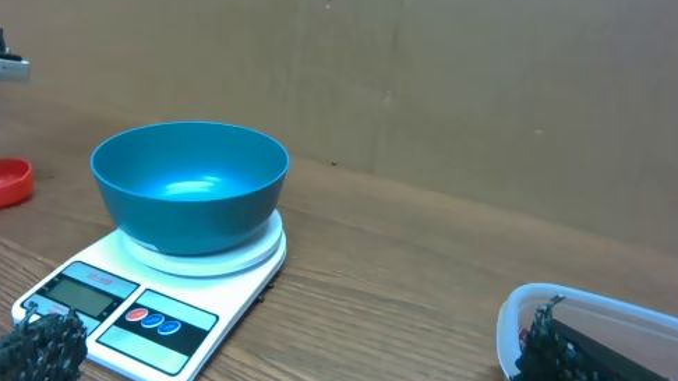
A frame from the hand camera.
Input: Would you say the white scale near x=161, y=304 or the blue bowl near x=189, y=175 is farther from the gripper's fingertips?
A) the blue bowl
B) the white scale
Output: A
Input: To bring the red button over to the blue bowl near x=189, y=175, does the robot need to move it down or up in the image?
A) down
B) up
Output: B
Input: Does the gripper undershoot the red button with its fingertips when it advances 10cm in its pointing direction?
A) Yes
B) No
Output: A
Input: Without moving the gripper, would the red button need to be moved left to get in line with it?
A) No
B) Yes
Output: A
